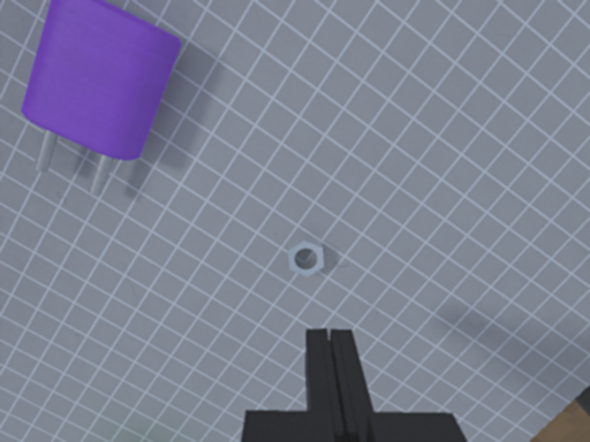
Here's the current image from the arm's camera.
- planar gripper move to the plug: Left: 6.7 cm, then up: 6.7 cm
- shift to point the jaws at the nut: Left: 0.4 cm, then up: 0.1 cm
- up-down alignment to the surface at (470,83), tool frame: Up: 6.8 cm
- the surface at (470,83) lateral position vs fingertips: Right: 5.2 cm
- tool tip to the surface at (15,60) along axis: 5.5 cm
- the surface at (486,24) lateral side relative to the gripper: Right
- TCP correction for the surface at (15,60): Left: 10.2 cm, then up: 7.5 cm
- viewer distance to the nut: 16.2 cm
